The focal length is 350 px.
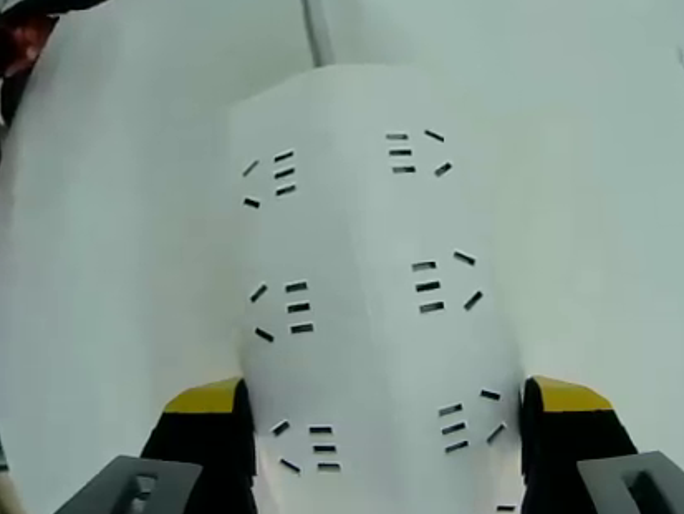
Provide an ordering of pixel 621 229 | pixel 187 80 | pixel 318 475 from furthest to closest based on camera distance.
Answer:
1. pixel 187 80
2. pixel 621 229
3. pixel 318 475

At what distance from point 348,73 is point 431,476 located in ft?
0.470

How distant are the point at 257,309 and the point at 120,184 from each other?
0.395 feet

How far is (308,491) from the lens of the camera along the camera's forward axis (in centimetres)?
9.4

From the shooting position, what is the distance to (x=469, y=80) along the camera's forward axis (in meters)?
0.143

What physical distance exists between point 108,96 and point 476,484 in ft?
0.934

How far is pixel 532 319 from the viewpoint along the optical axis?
120mm

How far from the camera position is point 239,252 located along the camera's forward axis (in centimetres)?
11.8

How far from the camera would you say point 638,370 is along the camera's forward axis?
10.7 centimetres

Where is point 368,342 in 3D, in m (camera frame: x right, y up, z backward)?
(0.007, -0.025, -0.101)

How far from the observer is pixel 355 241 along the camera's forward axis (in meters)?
0.107

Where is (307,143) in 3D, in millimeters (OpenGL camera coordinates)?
(-13, 39, -117)

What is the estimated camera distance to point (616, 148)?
0.126 metres

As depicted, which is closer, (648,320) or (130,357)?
(648,320)

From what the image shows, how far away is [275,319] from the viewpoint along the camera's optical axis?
0.359 ft

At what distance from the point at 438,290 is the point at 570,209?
0.078m

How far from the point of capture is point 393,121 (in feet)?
0.379

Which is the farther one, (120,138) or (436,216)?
(120,138)

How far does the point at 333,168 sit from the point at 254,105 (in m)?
0.048

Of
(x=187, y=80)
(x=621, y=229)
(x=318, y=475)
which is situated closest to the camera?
(x=318, y=475)

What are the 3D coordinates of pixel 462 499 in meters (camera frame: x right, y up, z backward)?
(0.035, -0.079, -0.088)

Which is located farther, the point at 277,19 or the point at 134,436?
the point at 277,19

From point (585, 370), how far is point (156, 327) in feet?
0.611
